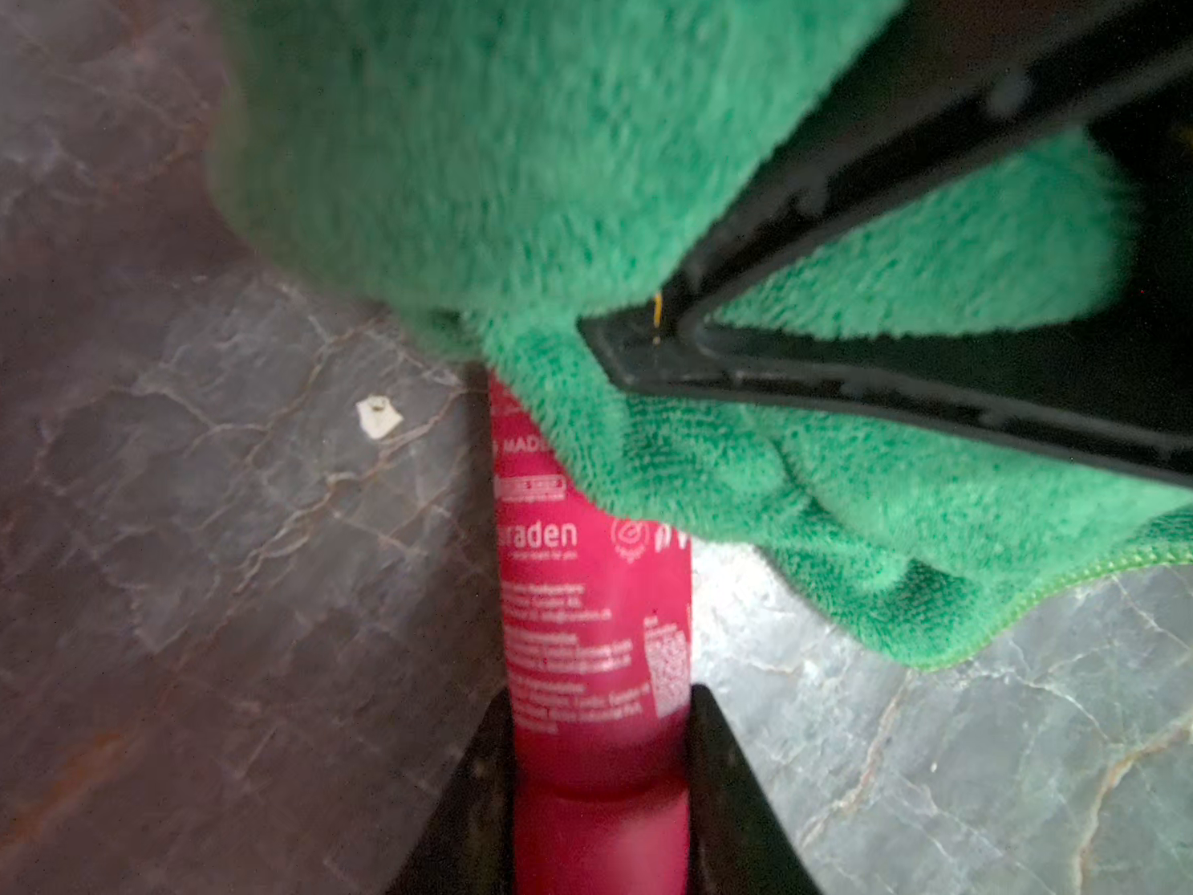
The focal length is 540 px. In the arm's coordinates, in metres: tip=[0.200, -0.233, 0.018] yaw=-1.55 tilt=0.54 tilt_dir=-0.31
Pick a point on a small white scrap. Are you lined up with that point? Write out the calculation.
Small white scrap: at (379, 418)
Spot straight below the gripper: (602, 715)
Offset right in the picture: about -0.040 m
Offset up in the picture: about 0.050 m
Picture right, in the arm's axes = (cos(yaw), sin(yaw)) = (cos(-1.55), sin(-1.55)) = (0.021, -1.000)
Picture up, in the arm's axes = (-sin(yaw), cos(yaw)) = (1.000, 0.021)
Move = offset right * picture right + offset up * picture up = -0.040 * (0.021, -1.000) + 0.050 * (1.000, 0.021) = (0.049, 0.041) m
Target = tip + move = (0.200, -0.233) + (0.049, 0.041) = (0.249, -0.192) m
Distance to move = sqrt(0.049^2 + 0.041^2) = 0.064 m
Lined up (within 0.02 m)? 0.064 >= 0.02, so no
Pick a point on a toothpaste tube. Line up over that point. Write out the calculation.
Toothpaste tube: at (591, 615)
Spot straight below the gripper: (602, 715)
Offset right in the picture: about -0.006 m
Offset up in the picture: about 0.023 m
Picture right, in the arm's axes = (cos(yaw), sin(yaw)) = (cos(-1.55), sin(-1.55)) = (0.021, -1.000)
Picture up, in the arm's axes = (-sin(yaw), cos(yaw)) = (1.000, 0.021)
Move = offset right * picture right + offset up * picture up = -0.006 * (0.021, -1.000) + 0.023 * (1.000, 0.021) = (0.023, 0.006) m
Target = tip + move = (0.200, -0.233) + (0.023, 0.006) = (0.223, -0.227) m
Distance to move = sqrt(0.023^2 + 0.006^2) = 0.024 m
Lined up before moving (within 0.02 m)? 0.024 >= 0.02, so no
